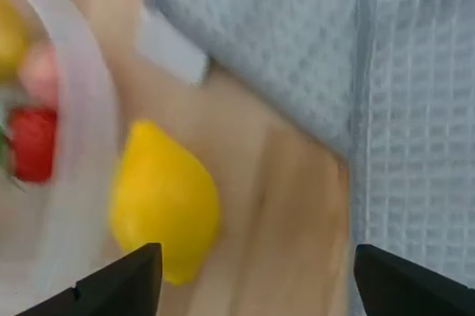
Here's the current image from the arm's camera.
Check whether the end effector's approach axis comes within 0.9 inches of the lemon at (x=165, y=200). no
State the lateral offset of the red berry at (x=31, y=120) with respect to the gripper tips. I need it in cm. left: 8.7 centimeters
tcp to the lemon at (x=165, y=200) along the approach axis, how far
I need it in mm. about 18 millimeters
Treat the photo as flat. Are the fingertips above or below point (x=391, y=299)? above
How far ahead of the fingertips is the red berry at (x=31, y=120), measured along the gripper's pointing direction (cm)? about 4.1 centimeters
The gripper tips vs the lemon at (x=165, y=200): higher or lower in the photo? lower
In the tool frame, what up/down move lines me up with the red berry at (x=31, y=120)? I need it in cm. up: 3.7 centimeters
